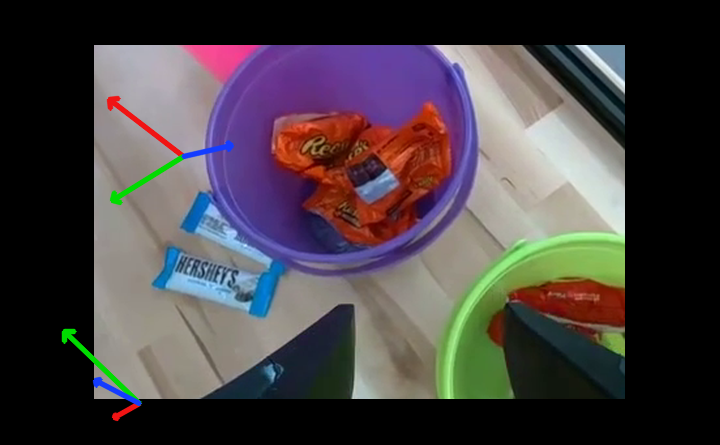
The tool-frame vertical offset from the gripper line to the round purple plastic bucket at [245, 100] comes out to 5 centimeters up.
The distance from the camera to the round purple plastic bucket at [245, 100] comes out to 25 centimeters.
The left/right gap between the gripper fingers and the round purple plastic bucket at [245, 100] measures 10 centimeters to the left.
